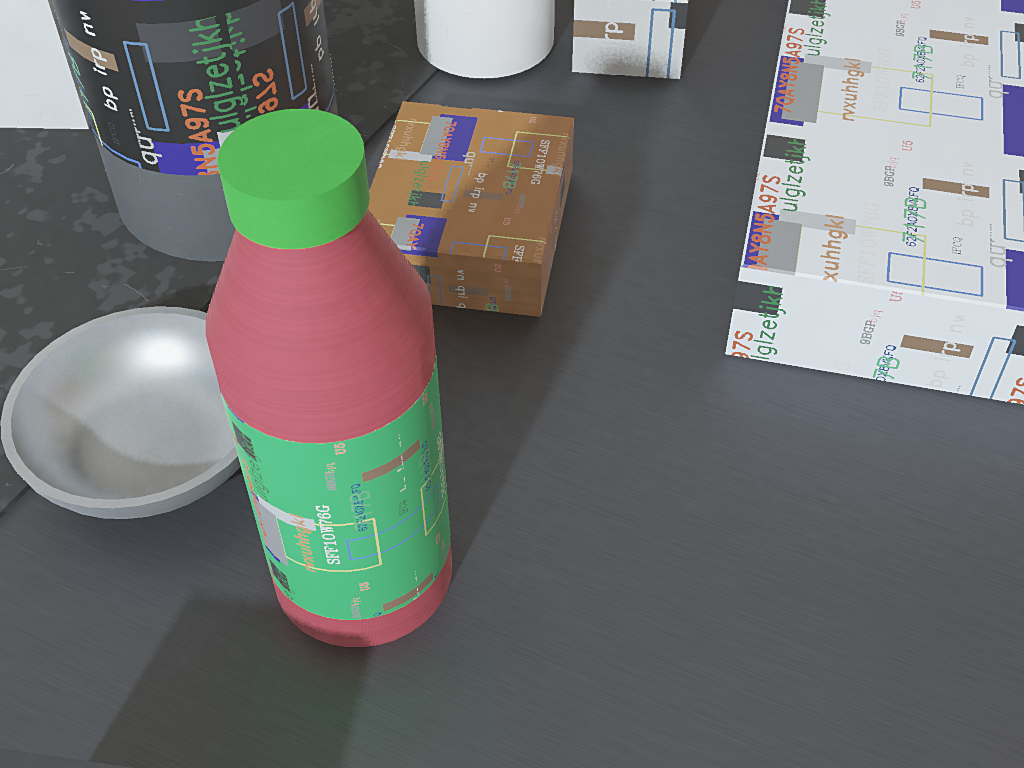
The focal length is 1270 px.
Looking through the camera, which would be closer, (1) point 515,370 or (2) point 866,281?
(2) point 866,281

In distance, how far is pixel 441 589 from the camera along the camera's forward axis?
365 mm

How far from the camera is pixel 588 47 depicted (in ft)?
1.742

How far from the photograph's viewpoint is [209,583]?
0.374 m

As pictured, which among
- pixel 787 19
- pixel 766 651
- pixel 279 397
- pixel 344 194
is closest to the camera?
pixel 344 194

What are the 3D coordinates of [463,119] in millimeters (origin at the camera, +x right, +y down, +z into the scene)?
(-18, -99, 477)

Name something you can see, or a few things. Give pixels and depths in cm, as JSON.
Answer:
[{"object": "box", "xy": [476, 201], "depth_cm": 44.6}, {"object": "bottle", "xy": [330, 384], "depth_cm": 27.8}]

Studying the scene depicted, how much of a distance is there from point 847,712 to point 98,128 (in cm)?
30.7

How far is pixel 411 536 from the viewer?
33.1cm

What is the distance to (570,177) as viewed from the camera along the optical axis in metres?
0.493

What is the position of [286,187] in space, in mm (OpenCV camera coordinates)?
(-45, -39, 254)

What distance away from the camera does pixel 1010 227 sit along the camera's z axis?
1.351ft

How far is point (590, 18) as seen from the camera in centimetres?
52.0

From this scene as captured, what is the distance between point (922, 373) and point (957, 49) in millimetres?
141

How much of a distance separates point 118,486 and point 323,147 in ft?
0.565

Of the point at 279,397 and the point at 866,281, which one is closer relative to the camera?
the point at 279,397

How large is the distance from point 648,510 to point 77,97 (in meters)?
0.287

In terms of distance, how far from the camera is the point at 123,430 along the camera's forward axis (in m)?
0.405
